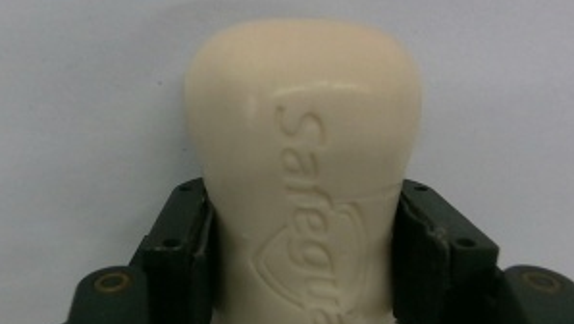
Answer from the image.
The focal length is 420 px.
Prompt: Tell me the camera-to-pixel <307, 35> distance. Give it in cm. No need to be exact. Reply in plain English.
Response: About 8cm from the camera.

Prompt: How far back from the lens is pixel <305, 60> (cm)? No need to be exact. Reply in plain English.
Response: I'd say 8cm.

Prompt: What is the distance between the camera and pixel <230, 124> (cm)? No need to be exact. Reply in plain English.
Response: Estimated at 8cm.

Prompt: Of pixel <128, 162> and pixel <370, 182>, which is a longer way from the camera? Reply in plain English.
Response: My answer is pixel <128, 162>.

